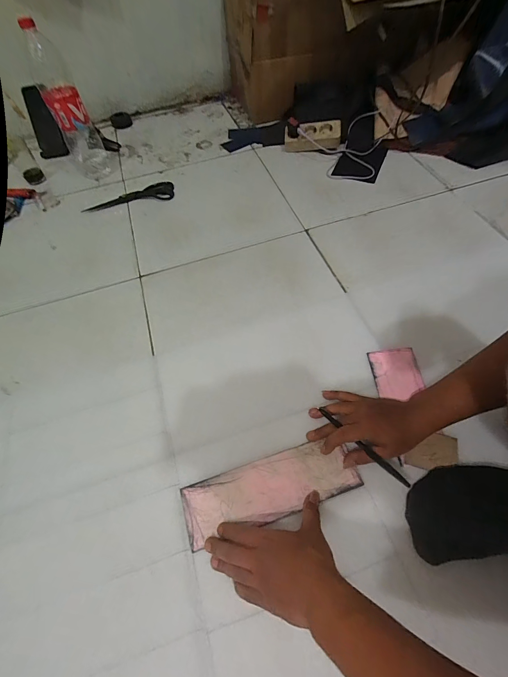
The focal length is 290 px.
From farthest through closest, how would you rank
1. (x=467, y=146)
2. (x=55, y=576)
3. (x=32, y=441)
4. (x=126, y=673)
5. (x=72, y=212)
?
(x=467, y=146) → (x=72, y=212) → (x=32, y=441) → (x=55, y=576) → (x=126, y=673)

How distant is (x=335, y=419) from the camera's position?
44.1cm

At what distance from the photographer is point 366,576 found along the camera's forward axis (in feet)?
1.186

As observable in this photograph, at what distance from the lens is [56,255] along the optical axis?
693 millimetres

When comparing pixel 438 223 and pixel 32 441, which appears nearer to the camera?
pixel 32 441

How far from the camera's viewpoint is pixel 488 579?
0.337 m

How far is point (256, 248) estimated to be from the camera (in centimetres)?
66.3

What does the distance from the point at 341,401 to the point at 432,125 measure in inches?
34.53

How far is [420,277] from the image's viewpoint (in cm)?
59.1

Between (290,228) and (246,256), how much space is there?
136 millimetres

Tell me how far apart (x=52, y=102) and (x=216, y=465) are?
89.2 centimetres

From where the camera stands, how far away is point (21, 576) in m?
0.378

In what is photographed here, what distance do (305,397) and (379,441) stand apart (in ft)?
0.425

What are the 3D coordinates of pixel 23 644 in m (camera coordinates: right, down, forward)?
(-0.275, 0.366, 0.350)

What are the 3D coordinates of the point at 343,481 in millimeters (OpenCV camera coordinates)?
(127, 205, 418)

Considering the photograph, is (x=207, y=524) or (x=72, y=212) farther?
(x=72, y=212)

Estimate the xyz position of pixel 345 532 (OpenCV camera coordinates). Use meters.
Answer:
(0.122, 0.257, 0.387)

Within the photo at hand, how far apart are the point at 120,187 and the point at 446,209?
0.852 meters

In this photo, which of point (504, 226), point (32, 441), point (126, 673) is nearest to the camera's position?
point (126, 673)

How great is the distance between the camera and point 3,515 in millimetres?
414

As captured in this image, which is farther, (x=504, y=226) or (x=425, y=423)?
(x=504, y=226)

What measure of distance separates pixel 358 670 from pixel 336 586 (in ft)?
0.182

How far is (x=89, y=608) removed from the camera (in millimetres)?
364
